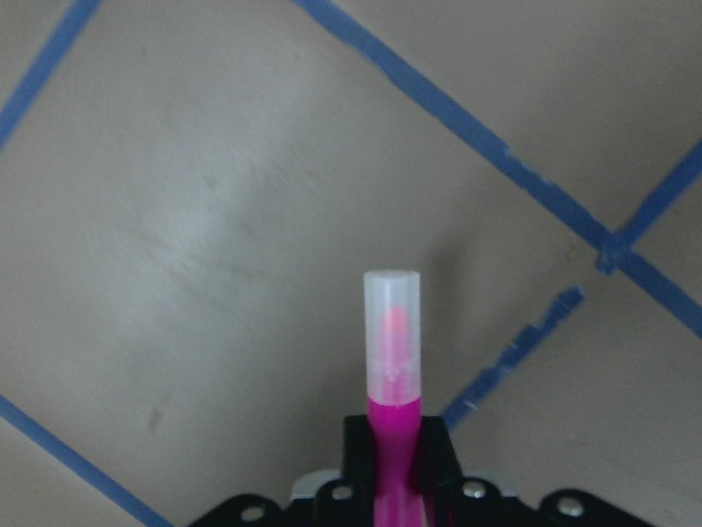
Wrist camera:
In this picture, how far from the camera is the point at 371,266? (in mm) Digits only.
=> 224
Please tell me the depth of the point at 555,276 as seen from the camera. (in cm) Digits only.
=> 22.0
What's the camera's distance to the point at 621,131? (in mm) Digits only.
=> 207
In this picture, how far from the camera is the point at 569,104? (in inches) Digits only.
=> 8.1
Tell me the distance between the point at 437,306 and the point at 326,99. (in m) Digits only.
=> 0.101
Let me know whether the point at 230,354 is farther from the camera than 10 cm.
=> yep
